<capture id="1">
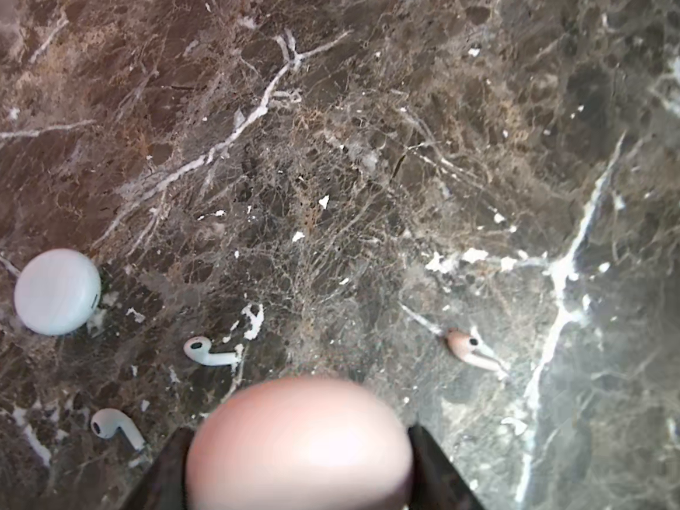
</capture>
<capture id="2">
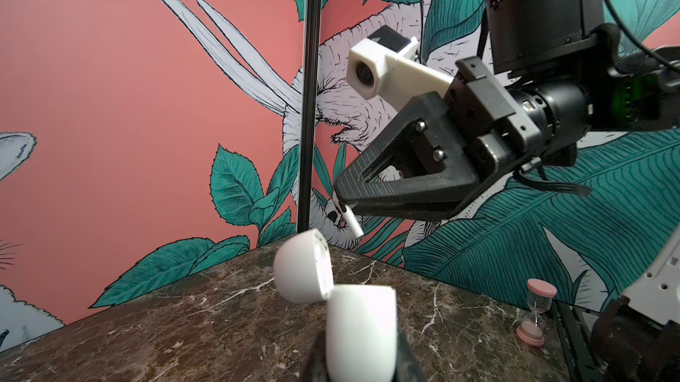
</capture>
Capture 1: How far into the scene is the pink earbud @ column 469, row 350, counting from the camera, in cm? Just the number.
22.6
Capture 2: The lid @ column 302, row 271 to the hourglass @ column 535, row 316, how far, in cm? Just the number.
55.8
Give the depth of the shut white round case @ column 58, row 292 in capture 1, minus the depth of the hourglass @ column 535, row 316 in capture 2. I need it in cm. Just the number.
-24.4
